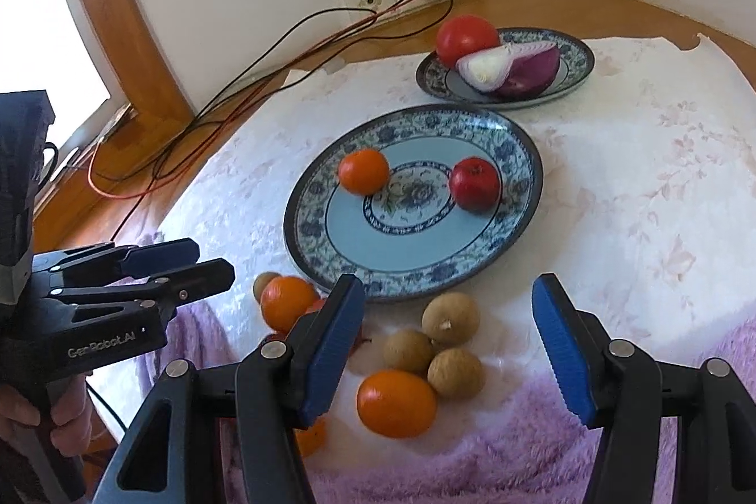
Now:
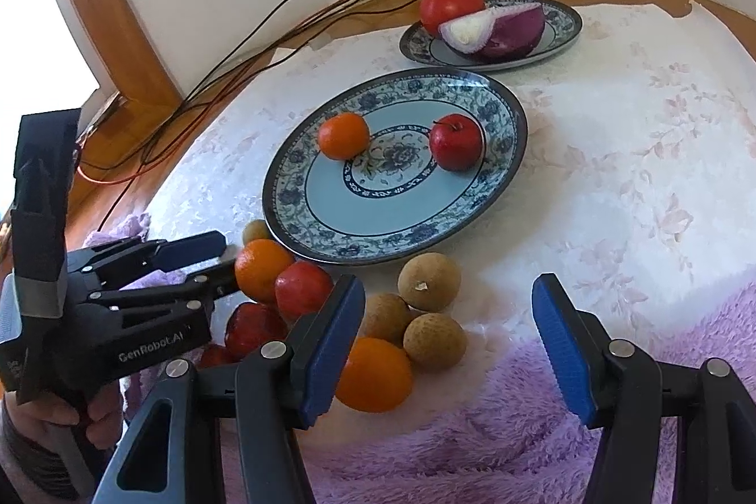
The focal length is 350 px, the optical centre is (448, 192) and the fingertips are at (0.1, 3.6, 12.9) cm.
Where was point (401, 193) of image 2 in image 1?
[421, 231]
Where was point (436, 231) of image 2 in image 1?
[456, 271]
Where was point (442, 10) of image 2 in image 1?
[458, 44]
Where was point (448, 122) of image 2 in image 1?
[468, 165]
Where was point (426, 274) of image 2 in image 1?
[448, 313]
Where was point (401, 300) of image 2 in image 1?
[425, 336]
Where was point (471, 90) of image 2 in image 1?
[488, 129]
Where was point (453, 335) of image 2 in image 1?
[473, 369]
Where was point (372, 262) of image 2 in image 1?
[395, 300]
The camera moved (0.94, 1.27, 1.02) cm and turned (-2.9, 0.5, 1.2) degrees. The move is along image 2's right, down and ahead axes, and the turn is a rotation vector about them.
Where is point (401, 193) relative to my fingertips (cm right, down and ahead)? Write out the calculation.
Match in image 1: (421, 231)
Lens distortion: small
With the camera's turn undone = (421, 231) rotated by (2.9, -0.5, -1.2) degrees = (419, 214)
Disparity in y = 214 - 193 = 21 px
Pixels from centre = 214 - 192 = 22 px
Depth = (focal length * move down - pixels from centre * move ahead) / disparity = (350 * 1.27 - 22 * 1.02) / 21 = (444.5 - 22.44) / 21 = 422.06 / 21 = 20.1 cm
Right of the camera = (x - centre x) * depth / focal length = (401 - 448) * 20.1 / 350 = -2.7 cm
Down from the camera = (y - centre y) * depth / focal length = (193 - 192) * 20.1 / 350 = 0.1 cm
Offset = (right, down, depth) - fingertips = (-2.7, 0.1, 20.1) - (0.1, 3.6, 12.9) = (-2.8, -3.5, 7.2) cm
Is that point where the fingertips would close? no
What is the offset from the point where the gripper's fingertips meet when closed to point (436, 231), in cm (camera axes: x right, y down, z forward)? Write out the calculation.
Match in image 1: (456, 271)
Lens distortion: too large to triangulate
Depth by eye ~ 16.9 cm
Right of the camera = (x - centre x) * depth / focal length = (436 - 448) * 16.9 / 350 = -0.6 cm
Down from the camera = (y - centre y) * depth / focal length = (231 - 192) * 16.9 / 350 = 1.9 cm
Offset = (right, down, depth) - fingertips = (-0.6, 1.9, 16.9) - (0.1, 3.6, 12.9) = (-0.7, -1.7, 4.0) cm
Is that point where the fingertips would close? no
